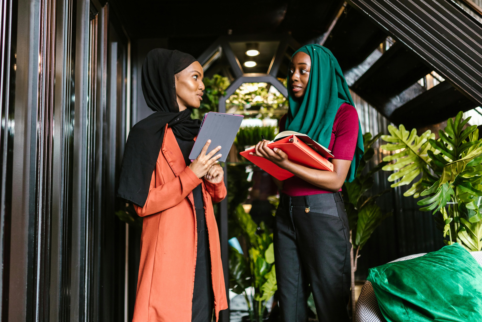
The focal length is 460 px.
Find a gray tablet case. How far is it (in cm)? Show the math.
Position in the image: (217, 133)
Opposite edges: (191, 159), (237, 115)
Apparent span = sqrt((237 - 191)^2 + (159 - 115)^2) = 64 px
Real span ≈ 25.5 cm
Distance = focal length * real span / apparent span = 460 * 25.5 / 64 = 183.3 cm
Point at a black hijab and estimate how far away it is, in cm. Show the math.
Position in the image: (154, 123)
Opposite edges: (131, 202), (175, 51)
Apparent span = sqrt((175 - 131)^2 + (202 - 51)^2) = 157 px
Real span ≈ 64.0 cm
Distance = focal length * real span / apparent span = 460 * 64.0 / 157 = 187.5 cm
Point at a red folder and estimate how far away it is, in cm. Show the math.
Position in the image: (293, 156)
Opposite edges: (239, 153), (332, 164)
Apparent span = sqrt((332 - 239)^2 + (164 - 153)^2) = 94 px
Real span ≈ 36.5 cm
Distance = focal length * real span / apparent span = 460 * 36.5 / 94 = 178.6 cm
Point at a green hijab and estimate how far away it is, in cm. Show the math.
Position in the image: (322, 102)
Opposite edges: (312, 44), (347, 181)
Apparent span = sqrt((347 - 312)^2 + (181 - 44)^2) = 141 px
Real span ≈ 61.5 cm
Distance = focal length * real span / apparent span = 460 * 61.5 / 141 = 200.6 cm
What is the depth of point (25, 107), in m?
1.60
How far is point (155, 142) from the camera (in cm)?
180.3
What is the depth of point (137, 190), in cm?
174.2
